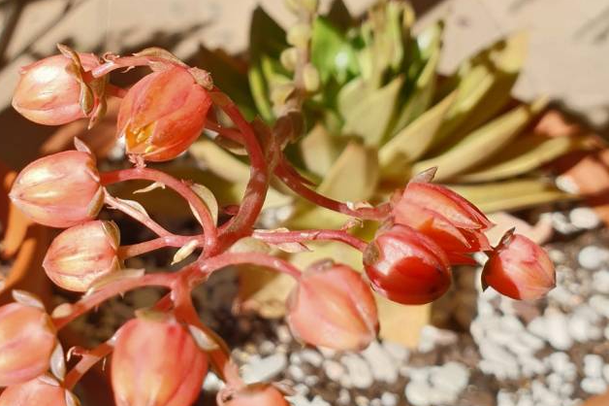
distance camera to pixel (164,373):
6.9 in
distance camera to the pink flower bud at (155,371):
6.9 in
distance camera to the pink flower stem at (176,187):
7.7 in
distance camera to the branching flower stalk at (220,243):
7.5 in
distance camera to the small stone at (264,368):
12.9 in
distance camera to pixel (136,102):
7.4 in
